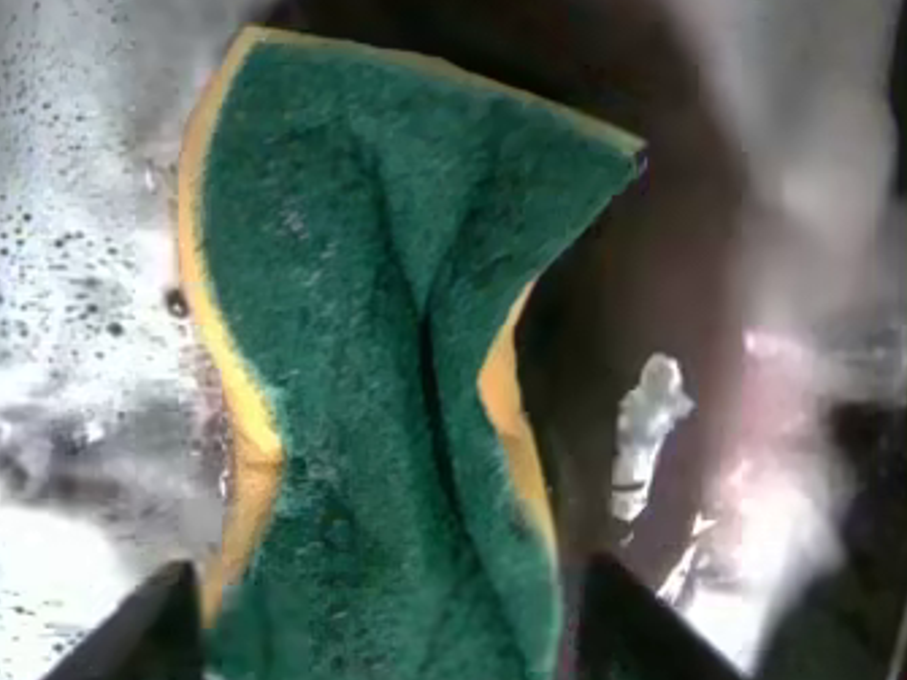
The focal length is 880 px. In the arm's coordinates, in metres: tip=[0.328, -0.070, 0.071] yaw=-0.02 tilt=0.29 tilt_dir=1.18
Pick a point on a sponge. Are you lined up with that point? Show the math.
Sponge: at (391, 185)
Where the gripper would land: (375, 519)
Gap right in the image: about 0.002 m
Gap up in the image: about 0.043 m
Image right, in the arm's axes = (cos(yaw), sin(yaw)) = (cos(-0.02), sin(-0.02)) = (1.000, -0.020)
Image up, in the arm's axes = (-sin(yaw), cos(yaw)) = (0.020, 1.000)
Move = gap right * image right + gap up * image up = 0.002 * (1.000, -0.020) + 0.043 * (0.020, 1.000) = (0.003, 0.043) m
Target = tip + move = (0.328, -0.070) + (0.003, 0.043) = (0.331, -0.027) m
Length of the move = sqrt(0.003^2 + 0.043^2) = 0.043 m
Lined up (within 0.02 m)? 0.043 >= 0.02, so no
